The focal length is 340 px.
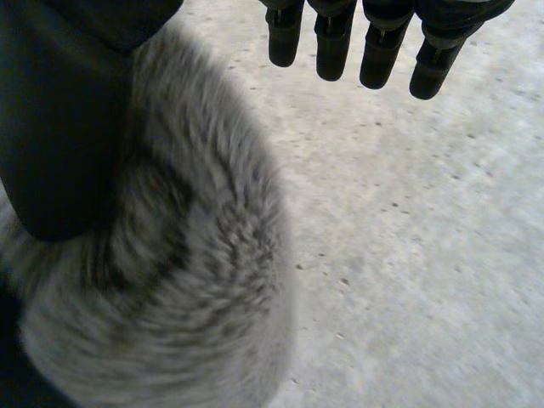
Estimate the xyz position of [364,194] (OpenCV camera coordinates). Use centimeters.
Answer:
(15.0, -1.1, 52.7)

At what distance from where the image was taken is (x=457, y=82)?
0.54 m

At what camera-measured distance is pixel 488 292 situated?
1.662 ft

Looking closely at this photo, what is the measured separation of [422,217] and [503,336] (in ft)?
0.70

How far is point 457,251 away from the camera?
0.51 meters

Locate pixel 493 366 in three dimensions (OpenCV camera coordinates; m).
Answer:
(0.335, 0.248, 0.496)

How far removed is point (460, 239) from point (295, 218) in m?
0.26

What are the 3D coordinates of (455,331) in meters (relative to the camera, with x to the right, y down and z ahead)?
(0.282, 0.197, 0.502)

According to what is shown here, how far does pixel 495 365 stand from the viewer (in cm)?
49.5

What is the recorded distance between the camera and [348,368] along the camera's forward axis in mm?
501

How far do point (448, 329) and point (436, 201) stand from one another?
194mm

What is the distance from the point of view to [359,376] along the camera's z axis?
1.637 ft

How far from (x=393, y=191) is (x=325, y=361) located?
28.1 centimetres

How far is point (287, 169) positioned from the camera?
21.00 inches

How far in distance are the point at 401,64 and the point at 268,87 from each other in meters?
0.22

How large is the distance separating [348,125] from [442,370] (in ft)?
1.31

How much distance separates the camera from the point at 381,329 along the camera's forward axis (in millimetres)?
505

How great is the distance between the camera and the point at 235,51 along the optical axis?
0.56 meters
